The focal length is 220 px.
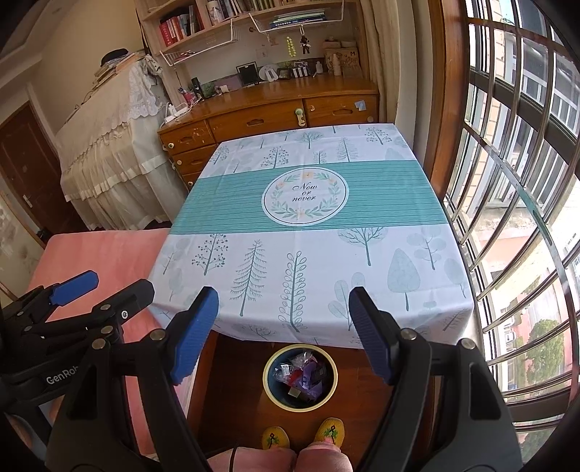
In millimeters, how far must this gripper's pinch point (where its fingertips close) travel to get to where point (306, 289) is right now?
255

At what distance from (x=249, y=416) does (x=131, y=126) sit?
165.8 cm

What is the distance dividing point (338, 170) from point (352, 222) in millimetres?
182

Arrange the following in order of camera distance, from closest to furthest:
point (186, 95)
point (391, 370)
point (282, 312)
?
point (391, 370), point (282, 312), point (186, 95)

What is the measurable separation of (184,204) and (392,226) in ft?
1.83

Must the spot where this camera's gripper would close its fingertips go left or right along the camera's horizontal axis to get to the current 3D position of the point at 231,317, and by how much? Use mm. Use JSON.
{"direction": "left", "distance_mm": 94}

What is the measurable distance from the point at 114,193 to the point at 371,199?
1.72 m

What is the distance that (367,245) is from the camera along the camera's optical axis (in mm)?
399

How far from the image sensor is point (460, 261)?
0.32 metres

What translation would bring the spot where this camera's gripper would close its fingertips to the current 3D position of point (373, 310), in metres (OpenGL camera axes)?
(0.042, -0.003, 0.033)

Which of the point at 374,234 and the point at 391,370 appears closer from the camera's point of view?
the point at 391,370

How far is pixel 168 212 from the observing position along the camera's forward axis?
143.2 centimetres

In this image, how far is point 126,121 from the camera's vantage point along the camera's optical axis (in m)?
1.02

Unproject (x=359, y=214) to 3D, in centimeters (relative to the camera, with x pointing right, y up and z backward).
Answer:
(16.0, 2.9, -45.1)

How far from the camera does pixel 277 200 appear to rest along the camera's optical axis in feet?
1.76

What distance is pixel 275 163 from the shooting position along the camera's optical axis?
25.43 inches

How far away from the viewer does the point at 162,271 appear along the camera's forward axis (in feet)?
1.54

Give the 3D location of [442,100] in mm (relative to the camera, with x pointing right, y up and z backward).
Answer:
(538, 431, -517)

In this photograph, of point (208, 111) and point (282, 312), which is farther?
point (208, 111)

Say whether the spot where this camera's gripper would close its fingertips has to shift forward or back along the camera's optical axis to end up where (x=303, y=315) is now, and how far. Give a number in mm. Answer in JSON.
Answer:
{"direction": "forward", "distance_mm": 214}

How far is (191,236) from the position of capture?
523mm

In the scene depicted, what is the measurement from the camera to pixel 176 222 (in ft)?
1.90

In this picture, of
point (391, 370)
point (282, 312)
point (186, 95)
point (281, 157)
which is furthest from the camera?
point (186, 95)

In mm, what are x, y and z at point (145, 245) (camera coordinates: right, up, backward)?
(-532, -68, -750)

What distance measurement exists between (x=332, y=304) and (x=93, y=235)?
1300 millimetres

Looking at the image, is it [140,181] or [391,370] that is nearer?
[391,370]

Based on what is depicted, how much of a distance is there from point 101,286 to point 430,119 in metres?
1.45
